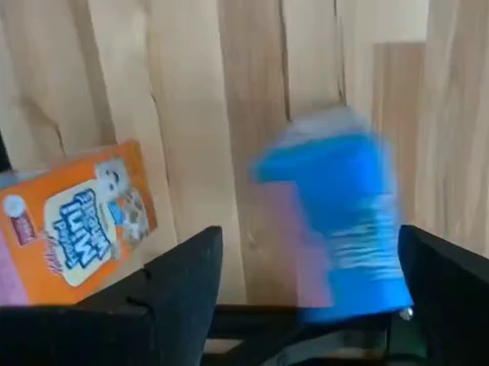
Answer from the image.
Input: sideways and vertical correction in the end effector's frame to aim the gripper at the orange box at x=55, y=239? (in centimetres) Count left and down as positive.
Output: (+12.9, +3.0)
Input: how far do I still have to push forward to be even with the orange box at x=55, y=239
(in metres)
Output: 0.051
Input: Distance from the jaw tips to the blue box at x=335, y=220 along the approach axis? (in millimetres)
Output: 17
